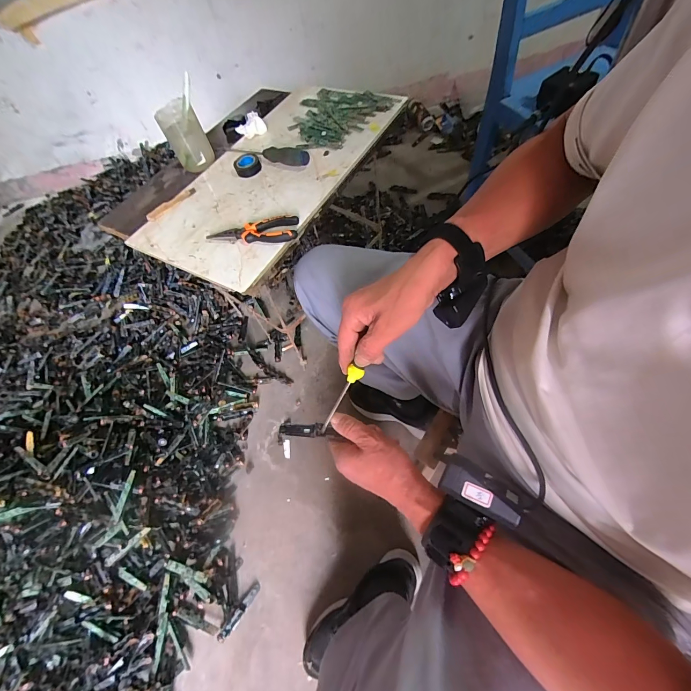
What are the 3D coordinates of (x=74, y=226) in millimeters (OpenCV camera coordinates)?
(-1062, -465, 1280)

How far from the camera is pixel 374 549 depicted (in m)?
0.70

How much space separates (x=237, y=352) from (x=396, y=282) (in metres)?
0.76

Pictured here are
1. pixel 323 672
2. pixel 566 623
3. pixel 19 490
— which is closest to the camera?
pixel 566 623

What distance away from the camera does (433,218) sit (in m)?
1.10

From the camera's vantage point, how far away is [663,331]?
202mm

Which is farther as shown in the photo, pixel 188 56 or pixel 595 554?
pixel 188 56

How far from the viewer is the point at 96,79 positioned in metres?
1.13

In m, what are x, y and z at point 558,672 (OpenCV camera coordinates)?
(0.142, 0.219, 0.219)

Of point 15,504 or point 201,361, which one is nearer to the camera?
point 15,504

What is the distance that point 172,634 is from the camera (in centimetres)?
65.1

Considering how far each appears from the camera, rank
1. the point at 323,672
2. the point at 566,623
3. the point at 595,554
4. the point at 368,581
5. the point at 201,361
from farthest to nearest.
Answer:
the point at 201,361
the point at 368,581
the point at 323,672
the point at 595,554
the point at 566,623

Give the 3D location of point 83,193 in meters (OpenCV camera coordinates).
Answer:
(-1.042, -0.606, 1.303)

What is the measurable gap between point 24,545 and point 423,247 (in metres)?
0.89

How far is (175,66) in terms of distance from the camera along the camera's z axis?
113.1 centimetres

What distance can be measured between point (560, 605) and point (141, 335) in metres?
1.13

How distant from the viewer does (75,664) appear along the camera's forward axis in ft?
2.01

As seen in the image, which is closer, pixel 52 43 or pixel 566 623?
pixel 566 623

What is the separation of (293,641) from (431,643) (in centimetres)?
51.2

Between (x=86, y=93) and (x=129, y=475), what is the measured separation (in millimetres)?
1334

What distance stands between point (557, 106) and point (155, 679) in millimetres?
1315

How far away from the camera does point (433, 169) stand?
118.2cm

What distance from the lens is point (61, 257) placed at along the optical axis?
123.4 cm
